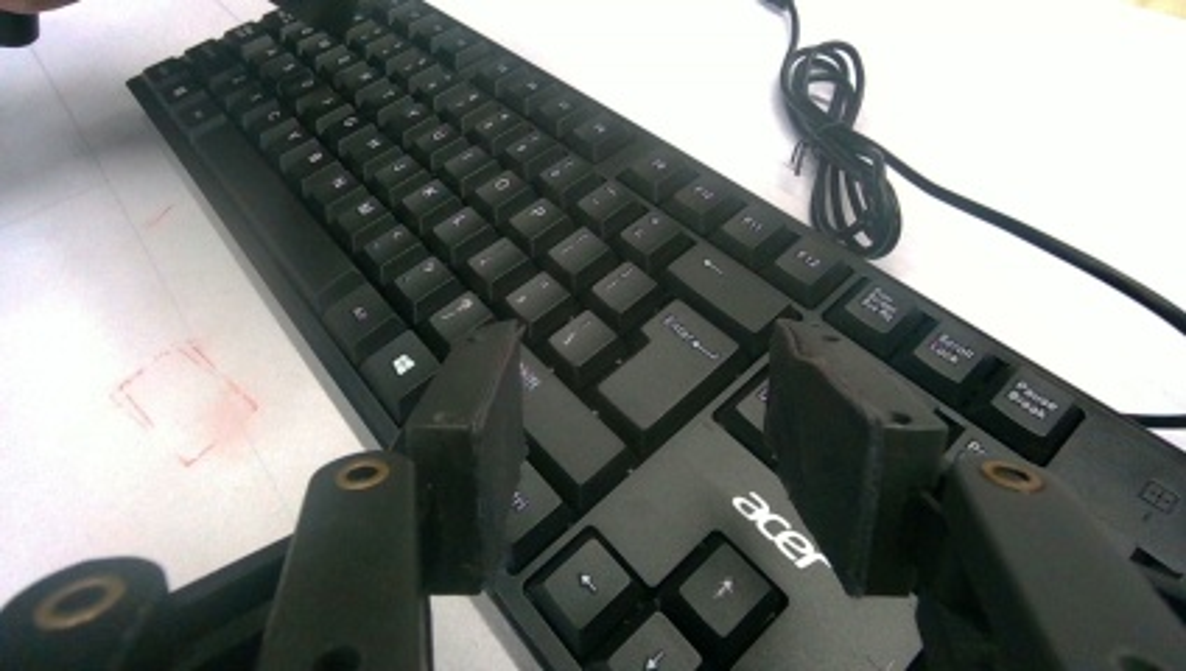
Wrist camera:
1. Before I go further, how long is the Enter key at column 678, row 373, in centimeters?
3.5 centimeters.
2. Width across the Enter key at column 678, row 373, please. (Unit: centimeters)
Around 2.0 centimeters across.
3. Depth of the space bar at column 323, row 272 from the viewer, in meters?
The camera is 0.179 meters from the space bar at column 323, row 272.
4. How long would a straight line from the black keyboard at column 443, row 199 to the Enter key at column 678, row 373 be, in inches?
About 3.8 inches.
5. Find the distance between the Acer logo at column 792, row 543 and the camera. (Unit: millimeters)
123 millimeters or so.
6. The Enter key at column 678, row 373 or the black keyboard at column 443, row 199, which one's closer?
The nearer one is the Enter key.
